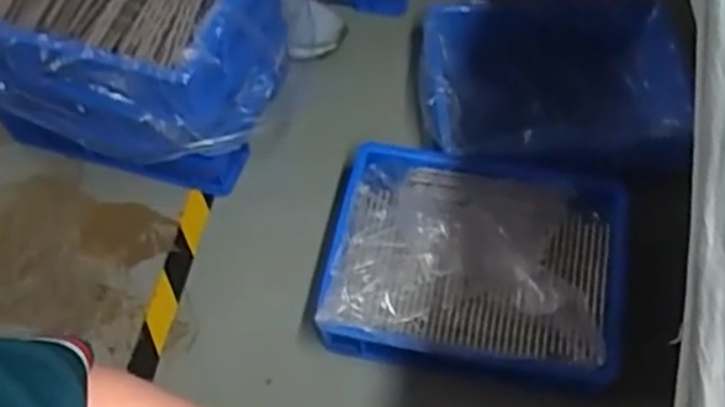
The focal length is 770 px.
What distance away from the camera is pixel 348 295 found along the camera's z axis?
1.02m

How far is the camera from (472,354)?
1.00 metres

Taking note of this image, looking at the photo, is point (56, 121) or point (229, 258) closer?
point (56, 121)

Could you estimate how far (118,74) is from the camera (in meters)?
0.95

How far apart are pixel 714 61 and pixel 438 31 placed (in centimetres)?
81.0

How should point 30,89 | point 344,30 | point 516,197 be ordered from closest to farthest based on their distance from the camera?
point 30,89, point 516,197, point 344,30

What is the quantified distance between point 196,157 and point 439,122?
1.180 feet

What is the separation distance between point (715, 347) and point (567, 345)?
651mm

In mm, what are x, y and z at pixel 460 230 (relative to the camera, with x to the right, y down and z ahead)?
(134, 36, 1048)

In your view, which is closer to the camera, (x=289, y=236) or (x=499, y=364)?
(x=499, y=364)

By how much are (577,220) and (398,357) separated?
0.31m

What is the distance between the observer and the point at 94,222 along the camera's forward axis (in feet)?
3.76

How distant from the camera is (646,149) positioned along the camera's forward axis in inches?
42.54

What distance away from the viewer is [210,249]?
3.772 feet

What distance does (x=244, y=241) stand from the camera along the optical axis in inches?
45.38

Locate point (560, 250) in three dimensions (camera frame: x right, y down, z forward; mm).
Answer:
(268, 64, 1034)

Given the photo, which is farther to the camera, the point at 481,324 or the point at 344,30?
the point at 344,30

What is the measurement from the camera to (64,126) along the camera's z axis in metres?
1.02

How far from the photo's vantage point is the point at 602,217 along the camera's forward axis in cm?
106.2

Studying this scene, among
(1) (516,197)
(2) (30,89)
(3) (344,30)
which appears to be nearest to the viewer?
(2) (30,89)

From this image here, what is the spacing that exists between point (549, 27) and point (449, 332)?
531 mm

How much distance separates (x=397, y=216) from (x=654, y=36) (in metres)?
0.53

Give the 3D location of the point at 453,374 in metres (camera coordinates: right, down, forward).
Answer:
(0.126, 0.237, 1.062)
